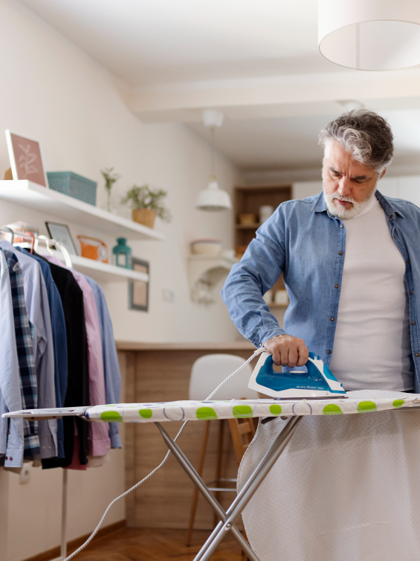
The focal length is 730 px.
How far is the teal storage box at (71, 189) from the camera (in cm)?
306.8
